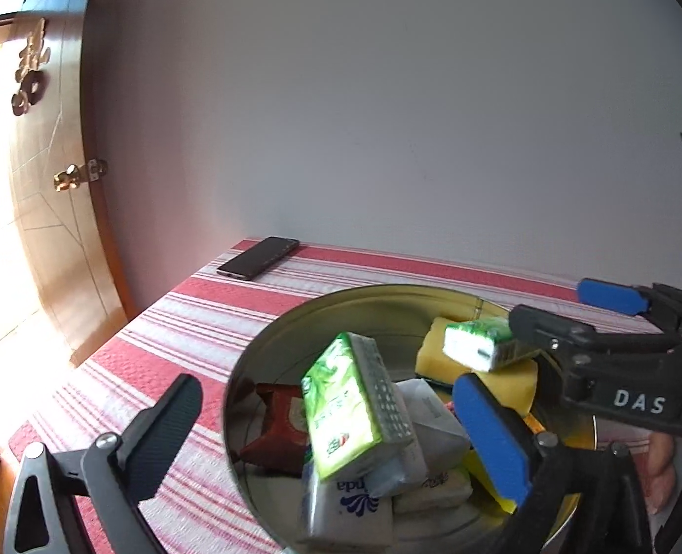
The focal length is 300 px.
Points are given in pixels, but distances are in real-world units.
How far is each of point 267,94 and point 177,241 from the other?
42.7 cm

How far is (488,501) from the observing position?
5.84 inches

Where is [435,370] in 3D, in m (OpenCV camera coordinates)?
(0.084, 0.081, 0.248)

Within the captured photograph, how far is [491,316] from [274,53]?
0.546m

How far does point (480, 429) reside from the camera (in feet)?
0.270

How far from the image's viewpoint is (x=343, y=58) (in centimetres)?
41.4

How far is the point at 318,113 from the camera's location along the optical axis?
18.57 inches

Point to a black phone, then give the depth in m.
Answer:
(258, 258), 0.501 m

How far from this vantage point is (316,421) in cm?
14.9

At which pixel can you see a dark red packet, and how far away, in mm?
(281, 421), 188 mm

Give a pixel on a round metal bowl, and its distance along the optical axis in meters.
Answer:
[385, 290], 0.297 meters

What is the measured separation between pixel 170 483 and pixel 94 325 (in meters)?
0.919

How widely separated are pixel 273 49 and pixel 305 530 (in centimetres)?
64.0

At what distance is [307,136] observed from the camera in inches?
19.50

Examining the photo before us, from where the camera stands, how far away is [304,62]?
43.1 cm

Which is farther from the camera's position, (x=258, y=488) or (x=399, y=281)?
(x=399, y=281)

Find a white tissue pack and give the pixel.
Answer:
(346, 510)

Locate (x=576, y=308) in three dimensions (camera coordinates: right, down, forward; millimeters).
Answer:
(376, 44, 374)

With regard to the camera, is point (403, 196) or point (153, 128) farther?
point (153, 128)

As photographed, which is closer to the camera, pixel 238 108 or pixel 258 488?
pixel 258 488

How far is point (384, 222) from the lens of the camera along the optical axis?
530 millimetres

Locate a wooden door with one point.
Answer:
(54, 199)

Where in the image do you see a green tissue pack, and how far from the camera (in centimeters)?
(341,411), 14.0 centimeters
